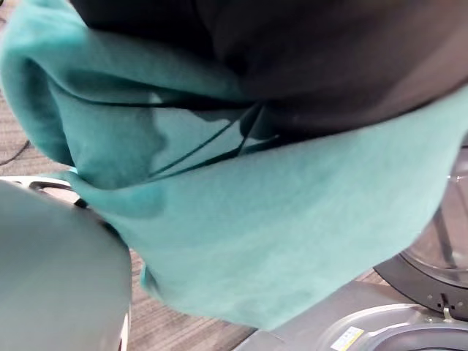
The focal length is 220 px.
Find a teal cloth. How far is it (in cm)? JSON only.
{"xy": [246, 238], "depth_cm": 8.6}
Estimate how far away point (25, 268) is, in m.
0.06
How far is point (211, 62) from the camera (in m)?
0.06
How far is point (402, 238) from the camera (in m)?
0.10
